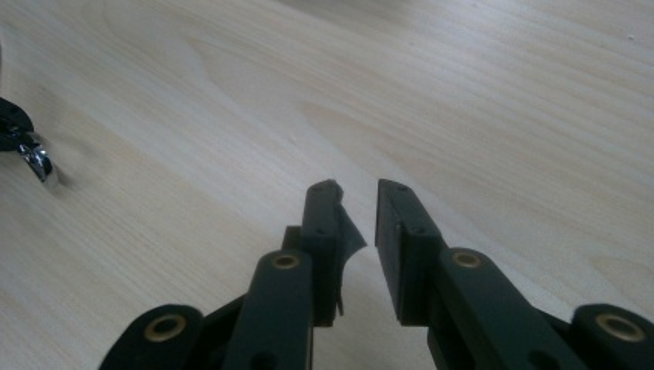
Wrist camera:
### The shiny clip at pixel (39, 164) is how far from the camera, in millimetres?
Estimated at 157 millimetres.

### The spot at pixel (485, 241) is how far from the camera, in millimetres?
Estimated at 138 millimetres.

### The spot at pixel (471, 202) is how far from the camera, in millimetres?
Estimated at 145 millimetres.

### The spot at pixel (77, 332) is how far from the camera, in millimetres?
Estimated at 131 millimetres.

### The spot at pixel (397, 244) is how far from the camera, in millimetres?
Estimated at 79 millimetres.

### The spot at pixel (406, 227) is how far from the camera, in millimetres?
Estimated at 77 millimetres.

